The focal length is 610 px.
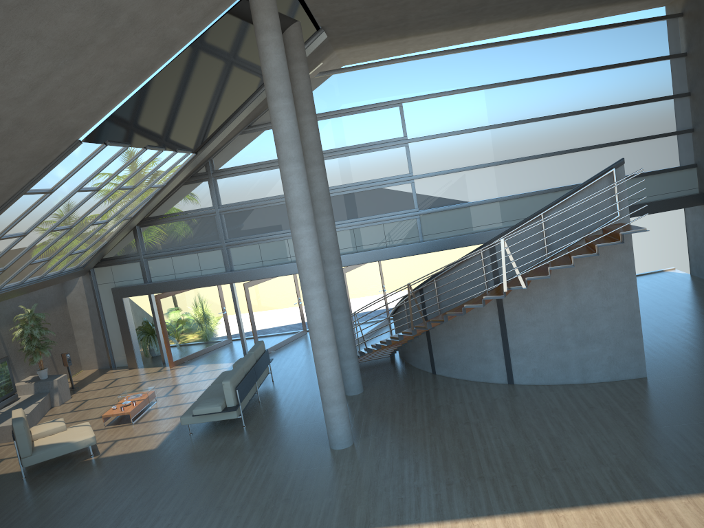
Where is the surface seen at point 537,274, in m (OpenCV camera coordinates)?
(2.81, 0.16, 9.23)

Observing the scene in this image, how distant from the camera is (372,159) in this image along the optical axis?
14967 mm

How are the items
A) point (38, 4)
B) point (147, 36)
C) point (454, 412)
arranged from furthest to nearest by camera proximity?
point (454, 412) → point (147, 36) → point (38, 4)

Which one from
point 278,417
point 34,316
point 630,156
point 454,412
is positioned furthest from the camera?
point 630,156

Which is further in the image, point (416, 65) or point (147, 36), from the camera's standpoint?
point (416, 65)

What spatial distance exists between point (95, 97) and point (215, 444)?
5.85 m

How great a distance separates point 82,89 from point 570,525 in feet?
25.3

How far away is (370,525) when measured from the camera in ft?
23.4

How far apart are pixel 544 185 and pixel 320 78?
20.1 ft

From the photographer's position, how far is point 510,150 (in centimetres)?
1503

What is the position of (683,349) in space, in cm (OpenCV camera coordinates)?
(604, 156, 1112)

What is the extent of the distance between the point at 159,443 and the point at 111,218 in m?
5.57

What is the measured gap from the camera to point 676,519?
6.31 metres

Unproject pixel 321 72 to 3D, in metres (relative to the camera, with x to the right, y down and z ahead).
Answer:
(-0.74, -4.61, 14.69)

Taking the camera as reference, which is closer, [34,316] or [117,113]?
[117,113]

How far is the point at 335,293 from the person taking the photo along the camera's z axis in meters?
11.4

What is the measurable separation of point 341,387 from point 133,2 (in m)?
5.88

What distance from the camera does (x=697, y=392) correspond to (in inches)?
364

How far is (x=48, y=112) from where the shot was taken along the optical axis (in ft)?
25.1

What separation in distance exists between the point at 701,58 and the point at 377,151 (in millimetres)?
7938

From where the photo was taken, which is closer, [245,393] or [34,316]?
[245,393]

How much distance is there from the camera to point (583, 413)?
917 cm

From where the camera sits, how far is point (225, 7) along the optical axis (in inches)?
334
